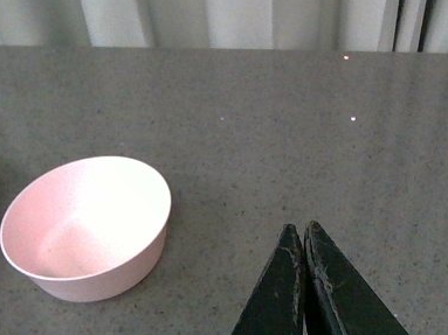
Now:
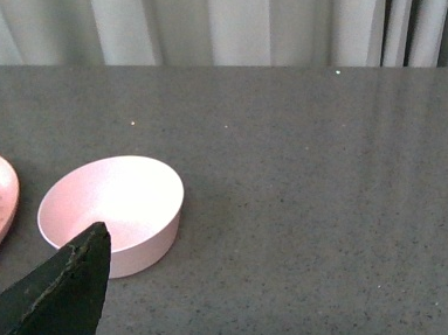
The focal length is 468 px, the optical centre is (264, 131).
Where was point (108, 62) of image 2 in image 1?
[94, 43]
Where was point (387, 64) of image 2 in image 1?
[401, 49]
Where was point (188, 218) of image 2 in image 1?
[178, 228]
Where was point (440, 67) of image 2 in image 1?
out of view
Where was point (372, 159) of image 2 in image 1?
[385, 159]
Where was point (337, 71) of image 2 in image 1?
[345, 57]
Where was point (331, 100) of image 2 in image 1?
[339, 90]
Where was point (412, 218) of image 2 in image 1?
[432, 231]
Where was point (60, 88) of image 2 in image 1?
[40, 72]
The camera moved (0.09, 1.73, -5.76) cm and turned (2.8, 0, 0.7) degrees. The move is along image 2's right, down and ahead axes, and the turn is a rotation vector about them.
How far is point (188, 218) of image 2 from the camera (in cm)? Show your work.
Match in image 1: (178, 228)
Lens distortion: small
Corrected for the turn = (178, 228) rotated by (-2.8, 0, -0.7) degrees = (178, 253)
Disparity in y = 253 − 218 = 35 px
Pixels from centre = 253 − 131 = 122 px
Depth = (focal length × move down − pixels from centre × move ahead) / disparity = (468 × 1.73 − 122 × (-5.76)) / 35 = (809.64 − (-702.72)) / 35 = 1512.36 / 35 = 43.2 cm
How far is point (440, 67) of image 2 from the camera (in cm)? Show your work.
Match in image 1: out of view, so can't triangulate
Depth by eye ≈ 72.2 cm
